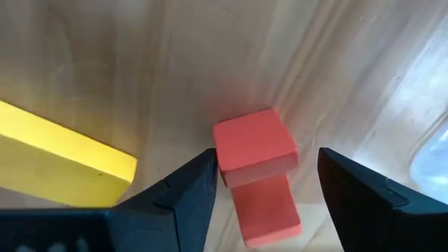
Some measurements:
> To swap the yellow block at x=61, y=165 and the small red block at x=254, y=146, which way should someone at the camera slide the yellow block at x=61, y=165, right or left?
Right
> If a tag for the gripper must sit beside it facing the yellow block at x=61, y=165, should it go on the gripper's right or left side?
Left
